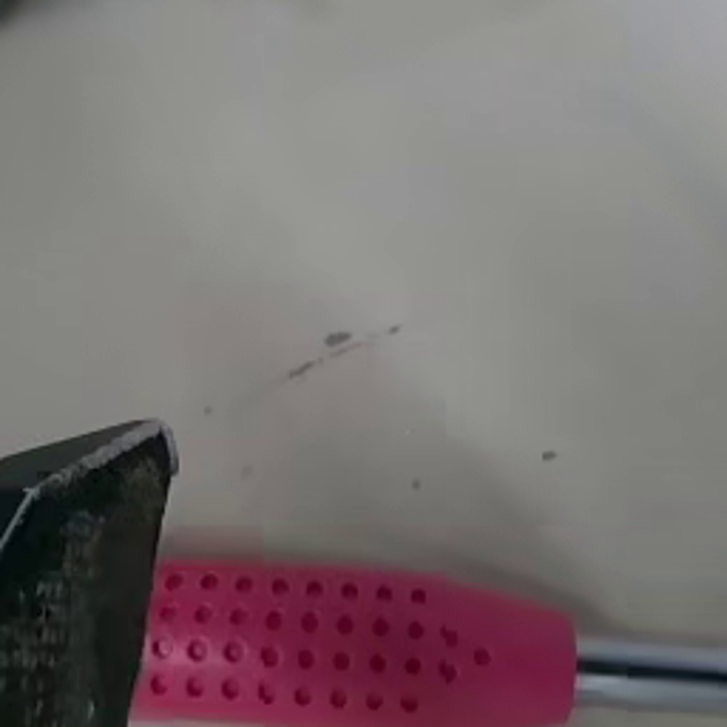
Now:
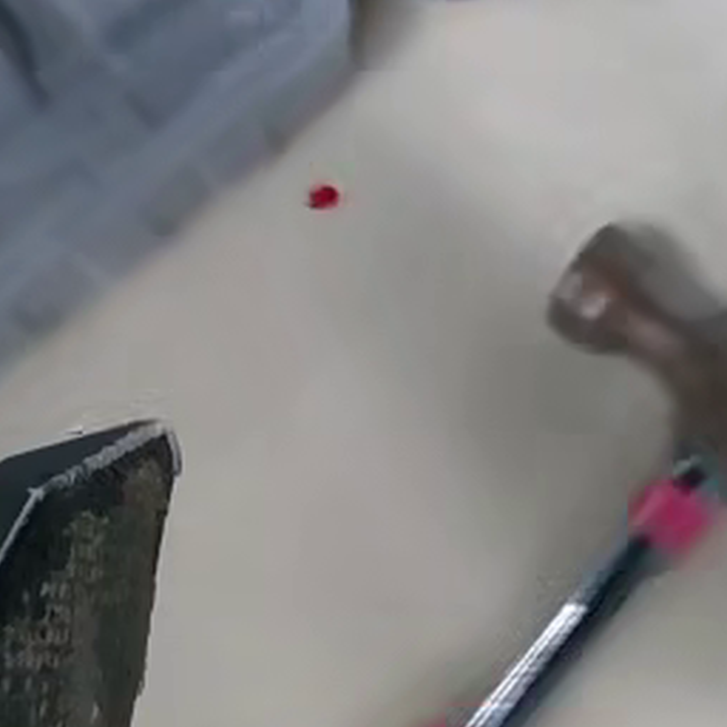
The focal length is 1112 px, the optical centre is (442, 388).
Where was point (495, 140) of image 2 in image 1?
[127, 109]
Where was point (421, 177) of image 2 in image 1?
[40, 126]
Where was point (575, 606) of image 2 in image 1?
hidden
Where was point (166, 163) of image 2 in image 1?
out of view
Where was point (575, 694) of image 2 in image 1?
hidden
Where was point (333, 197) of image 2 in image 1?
out of view
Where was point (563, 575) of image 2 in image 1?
hidden
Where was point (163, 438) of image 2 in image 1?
on the gripper
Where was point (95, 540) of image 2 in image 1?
on the gripper
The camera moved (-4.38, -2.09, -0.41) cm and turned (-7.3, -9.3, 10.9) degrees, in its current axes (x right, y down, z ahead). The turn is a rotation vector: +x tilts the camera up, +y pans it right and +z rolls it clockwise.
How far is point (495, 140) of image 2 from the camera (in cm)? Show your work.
Match in image 1: (127, 109)
Lens distortion: small
Without the rotation = (127, 109) rotated by (7.3, 9.3, -10.9) degrees = (246, 15)
Disparity in x = 246 − 495 = -249 px
Pixels from centre = 246 − 442 = -196 px
Depth = (focal length × move right − pixels from centre × move ahead) ÷ disparity = (1112 × (-4.38) − (-196) × (-0.41)) ÷ (-249) = (-4870.56 − 80.36) ÷ (-249) = -4950.92 ÷ (-249) = 19.9 cm
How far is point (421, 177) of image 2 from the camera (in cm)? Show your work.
Match in image 1: (40, 126)
Lens distortion: small
Without the rotation = (40, 126) rotated by (7.3, 9.3, -10.9) degrees = (169, 52)
Disparity in x = 169 − 421 = -252 px
Pixels from centre = 169 − 442 = -273 px
Depth = (focal length × move right − pixels from centre × move ahead) ÷ disparity = (1112 × (-4.38) − (-273) × (-0.41)) ÷ (-252) = (-4870.56 − 111.93) ÷ (-252) = -4982.49 ÷ (-252) = 19.8 cm
